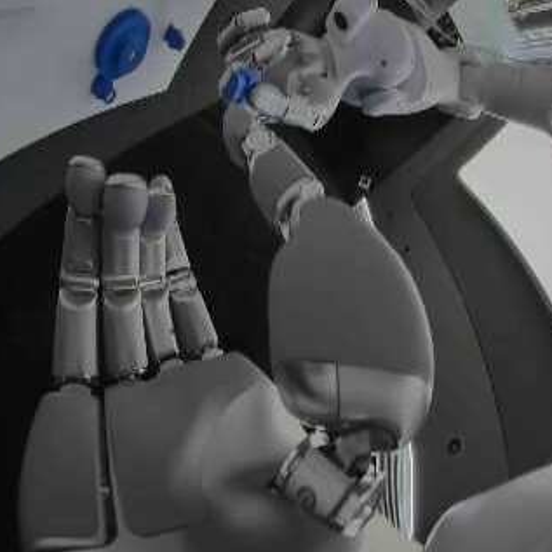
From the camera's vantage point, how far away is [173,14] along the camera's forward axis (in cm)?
16.4

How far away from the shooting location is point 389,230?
259.3 cm

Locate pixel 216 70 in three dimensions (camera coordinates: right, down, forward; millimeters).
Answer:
(-120, -371, 431)

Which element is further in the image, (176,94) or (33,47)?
(176,94)

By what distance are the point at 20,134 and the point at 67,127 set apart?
0.211 ft

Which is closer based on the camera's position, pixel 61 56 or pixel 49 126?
pixel 61 56

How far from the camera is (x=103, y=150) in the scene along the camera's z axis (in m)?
0.253

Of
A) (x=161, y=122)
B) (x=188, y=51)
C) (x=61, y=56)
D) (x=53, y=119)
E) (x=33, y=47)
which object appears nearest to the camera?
(x=33, y=47)

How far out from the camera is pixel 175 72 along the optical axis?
27.6cm

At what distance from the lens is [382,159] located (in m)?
2.868

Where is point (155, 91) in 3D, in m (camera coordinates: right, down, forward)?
(-0.168, -0.214, 0.262)

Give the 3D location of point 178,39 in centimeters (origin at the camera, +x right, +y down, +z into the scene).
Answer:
(-9.7, -20.4, 18.2)

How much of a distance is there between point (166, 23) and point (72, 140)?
0.493 ft

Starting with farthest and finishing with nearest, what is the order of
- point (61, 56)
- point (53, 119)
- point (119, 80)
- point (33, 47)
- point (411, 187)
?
1. point (411, 187)
2. point (119, 80)
3. point (53, 119)
4. point (61, 56)
5. point (33, 47)

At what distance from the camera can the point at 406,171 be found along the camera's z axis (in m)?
2.665

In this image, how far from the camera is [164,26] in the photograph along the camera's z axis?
0.169 m

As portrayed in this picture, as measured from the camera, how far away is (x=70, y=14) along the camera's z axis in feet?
0.224

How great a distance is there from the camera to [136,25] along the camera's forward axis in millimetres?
120

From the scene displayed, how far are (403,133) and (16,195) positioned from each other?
11.174ft

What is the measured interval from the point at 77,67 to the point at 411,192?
9.719 ft

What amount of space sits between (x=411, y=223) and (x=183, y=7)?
2.707 meters

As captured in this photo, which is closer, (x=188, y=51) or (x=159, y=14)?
(x=159, y=14)

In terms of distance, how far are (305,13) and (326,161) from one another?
6.332 ft
